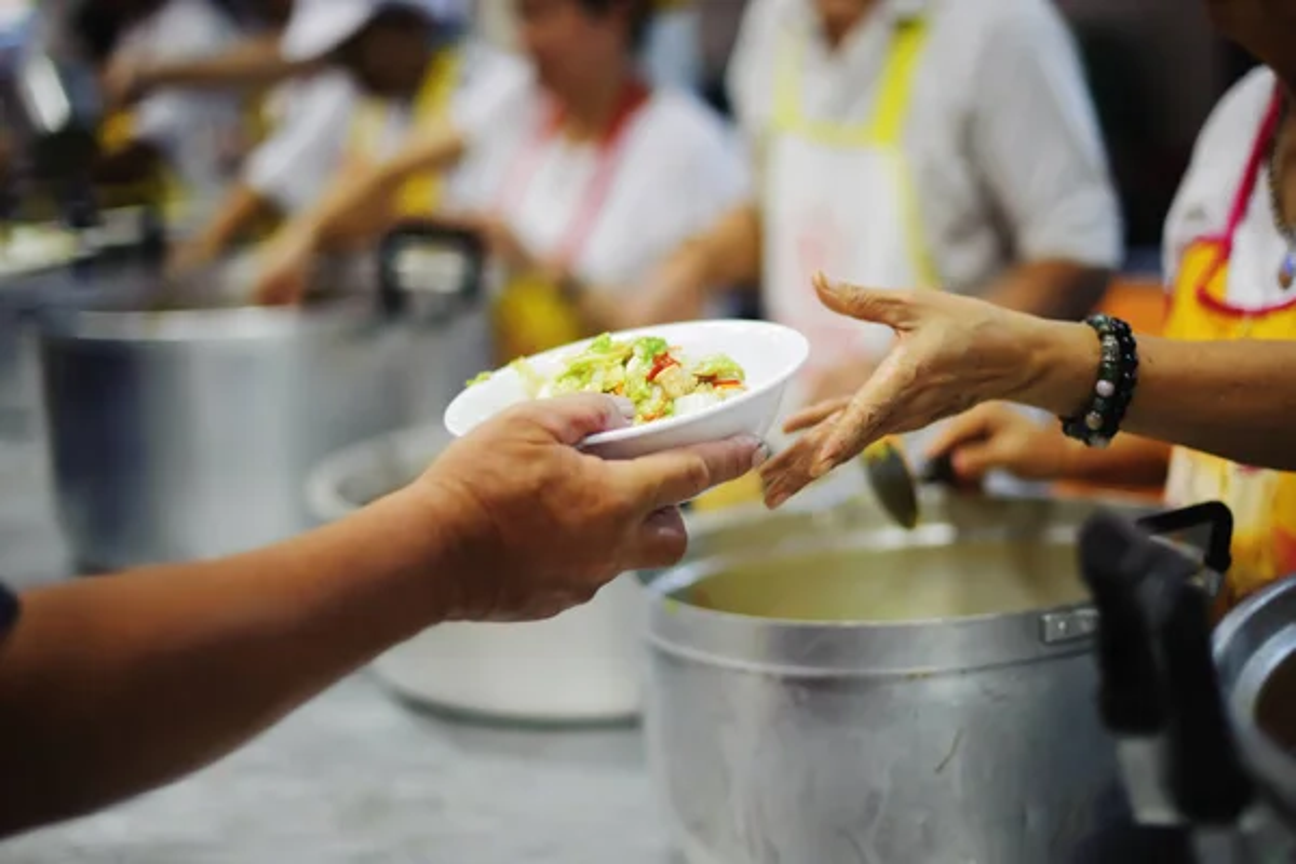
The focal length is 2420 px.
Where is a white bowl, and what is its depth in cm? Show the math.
Location: (662, 435)
Edge pixels: (446, 417), (804, 361)
Apparent size = sqrt((804 - 446)^2 + (417 - 361)^2) = 362 px
Physical size: about 20.5 cm
Distance from the camera = focal length * physical size / apparent size = 2420 * 20.5 / 362 = 137.0 cm
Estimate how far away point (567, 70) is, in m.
2.480
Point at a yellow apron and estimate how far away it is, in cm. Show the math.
Location: (839, 217)
Edge pixels: (757, 497), (899, 22)
Apparent size = sqrt((899 - 757)^2 + (497 - 22)^2) = 496 px
Physical size: about 42.3 cm
Distance from the camera = focal length * physical size / apparent size = 2420 * 42.3 / 496 = 206.4 cm
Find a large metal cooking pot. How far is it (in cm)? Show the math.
Location: (238, 398)
Edge pixels: (52, 467), (480, 307)
Apparent size = sqrt((480 - 52)^2 + (467 - 307)^2) = 457 px
Physical size: about 41.5 cm
Distance from the camera = focal length * physical size / apparent size = 2420 * 41.5 / 457 = 219.8 cm
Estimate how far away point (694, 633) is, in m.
1.385
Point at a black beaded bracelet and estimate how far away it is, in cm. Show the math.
Location: (1109, 385)
Edge pixels: (1094, 446), (1122, 320)
Apparent size = sqrt((1122 - 1094)^2 + (446 - 320)^2) = 129 px
Physical size: about 7.1 cm
Distance from the camera = focal length * physical size / apparent size = 2420 * 7.1 / 129 = 133.2 cm
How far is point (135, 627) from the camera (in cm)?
112.3
